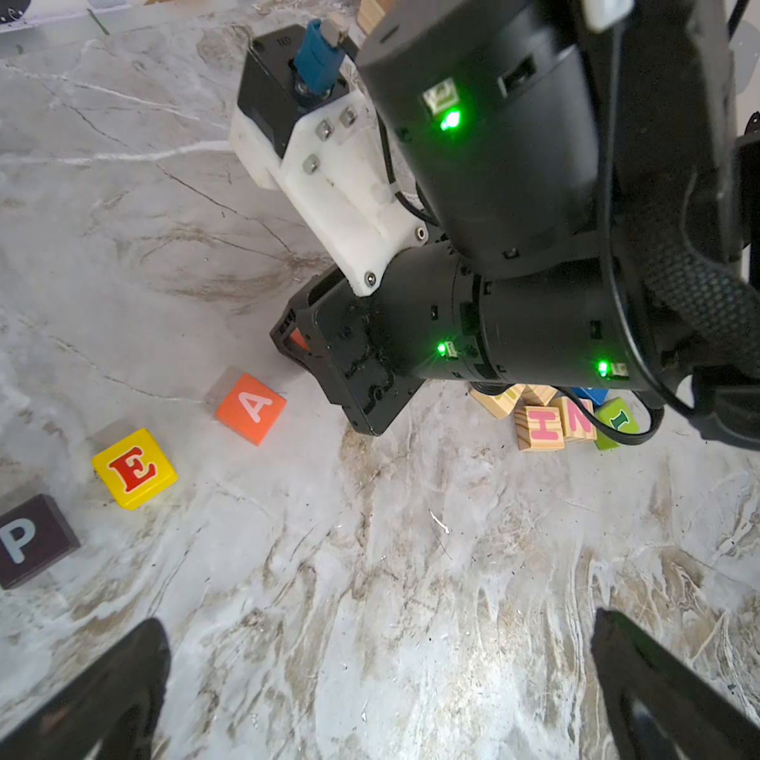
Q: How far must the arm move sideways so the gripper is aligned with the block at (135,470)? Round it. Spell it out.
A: left by five inches
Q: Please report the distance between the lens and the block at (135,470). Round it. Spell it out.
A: eight inches
